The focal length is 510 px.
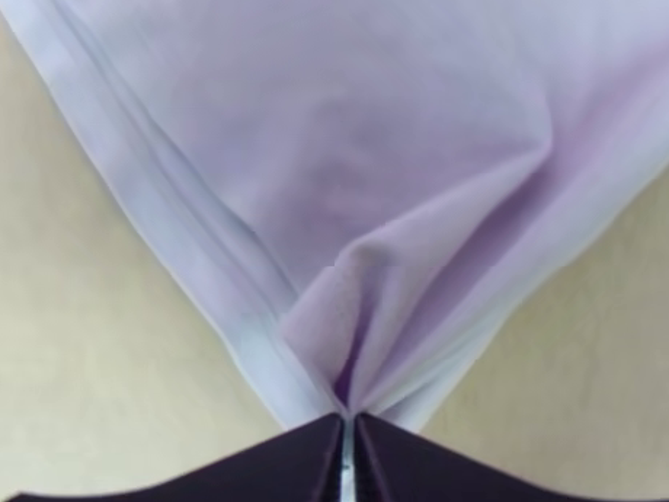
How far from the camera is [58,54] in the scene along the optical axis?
14.3cm

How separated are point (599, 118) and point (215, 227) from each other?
0.154 metres

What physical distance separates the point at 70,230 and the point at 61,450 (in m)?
0.069

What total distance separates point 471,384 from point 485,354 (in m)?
0.012

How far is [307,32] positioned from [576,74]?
109mm

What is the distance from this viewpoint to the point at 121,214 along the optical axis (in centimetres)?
14.5

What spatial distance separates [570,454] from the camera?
0.176 m

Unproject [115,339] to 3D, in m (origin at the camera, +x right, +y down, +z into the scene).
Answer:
(-0.066, 0.026, 0.141)

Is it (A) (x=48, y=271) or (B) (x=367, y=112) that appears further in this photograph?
(B) (x=367, y=112)

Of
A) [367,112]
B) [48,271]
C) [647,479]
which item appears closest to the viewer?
[48,271]

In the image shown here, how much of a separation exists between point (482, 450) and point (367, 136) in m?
0.117

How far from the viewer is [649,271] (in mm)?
195

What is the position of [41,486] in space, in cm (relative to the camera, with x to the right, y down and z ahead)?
(-9.5, 7.3, 12.8)

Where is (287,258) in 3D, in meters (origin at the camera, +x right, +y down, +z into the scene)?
(-0.014, 0.002, 0.148)

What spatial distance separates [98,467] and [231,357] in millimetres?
57

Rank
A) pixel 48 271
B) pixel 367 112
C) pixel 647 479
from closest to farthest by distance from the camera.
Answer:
pixel 48 271, pixel 367 112, pixel 647 479

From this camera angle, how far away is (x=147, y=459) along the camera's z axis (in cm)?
13.9

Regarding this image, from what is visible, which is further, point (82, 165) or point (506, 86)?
point (506, 86)

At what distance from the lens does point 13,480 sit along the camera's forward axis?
12.6cm

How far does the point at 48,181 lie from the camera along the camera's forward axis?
140 millimetres

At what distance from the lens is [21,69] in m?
0.140

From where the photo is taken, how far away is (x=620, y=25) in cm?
19.4

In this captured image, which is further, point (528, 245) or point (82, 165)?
point (528, 245)
